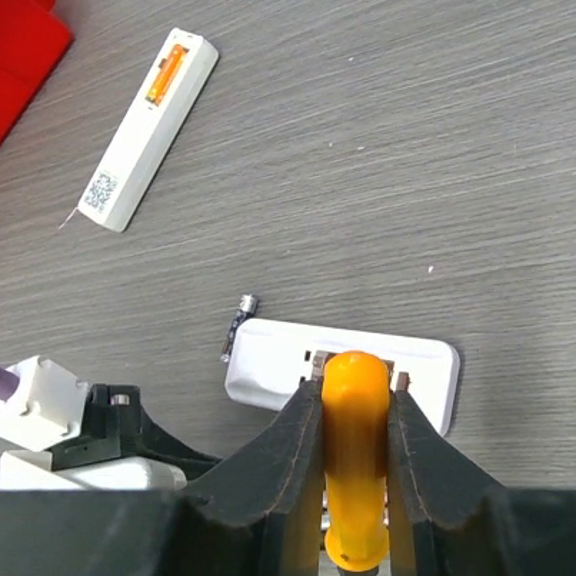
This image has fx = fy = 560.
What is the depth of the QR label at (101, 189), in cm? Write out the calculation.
True size ≈ 2.5 cm
Edge pixels: (91, 207), (109, 176)
Size in the image = √((109 − 91)² + (207 − 176)²) = 36 px
Depth = focal length × true size / size in the image = 560 × 2.5 / 36 = 38.9 cm
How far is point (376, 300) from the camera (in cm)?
30.6
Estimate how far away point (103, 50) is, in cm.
46.1
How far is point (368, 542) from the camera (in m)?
0.156
